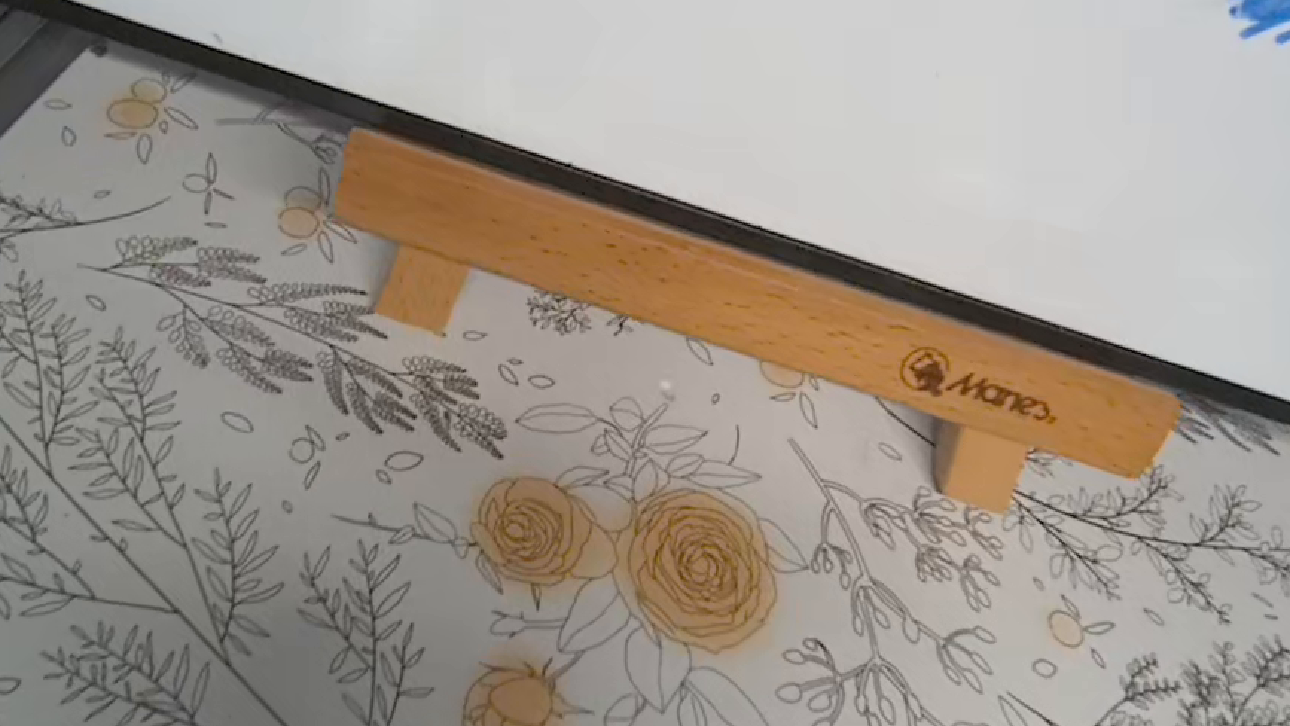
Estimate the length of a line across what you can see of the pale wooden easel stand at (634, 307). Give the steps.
Actual size ≈ 19.1 cm
Opposite edges: (332, 210), (1144, 471)
Apparent size = √((1144 − 332)² + (471 − 210)²) = 853 px
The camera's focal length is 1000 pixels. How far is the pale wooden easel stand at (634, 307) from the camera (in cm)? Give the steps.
Distance = focal length × actual size ÷ apparent size = 1000 × 19.1 ÷ 853 = 22.4 cm
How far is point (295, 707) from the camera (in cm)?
20.6
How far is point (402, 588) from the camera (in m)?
0.23
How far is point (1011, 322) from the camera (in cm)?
24.0
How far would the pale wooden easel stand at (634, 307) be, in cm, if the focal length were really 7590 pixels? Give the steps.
Distance = focal length × actual size ÷ apparent size = 7590 × 19.1 ÷ 853 = 170.0 cm
